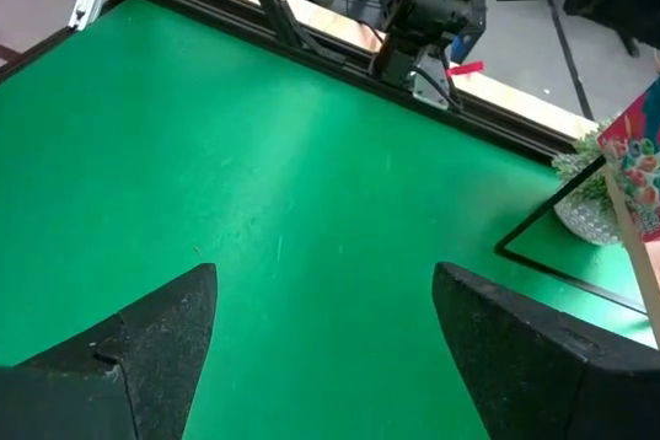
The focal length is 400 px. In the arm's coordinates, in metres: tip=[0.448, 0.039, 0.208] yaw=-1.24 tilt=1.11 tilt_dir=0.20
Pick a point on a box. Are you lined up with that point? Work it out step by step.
Box: at (645, 143)
Going straight down, the gripper lands: below the picture
Offset right in the picture ≈ 0.209 m
Offset up in the picture ≈ 0.137 m
Picture right, in the arm's axes = (cos(yaw), sin(yaw)) = (cos(-1.24), sin(-1.24)) = (0.325, -0.946)
Picture up, in the arm's axes = (-sin(yaw), cos(yaw)) = (0.946, 0.325)
Move = offset right · picture right + offset up · picture up = 0.209 · (0.325, -0.946) + 0.137 · (0.946, 0.325) = (0.198, -0.153) m
New position = tip + move = (0.448, 0.039) + (0.198, -0.153) = (0.646, -0.114) m
Length of the move = √(0.198² + (-0.153)²) = 0.250 m
Lined up (within 0.02 m)? 0.250 ≥ 0.02, so no
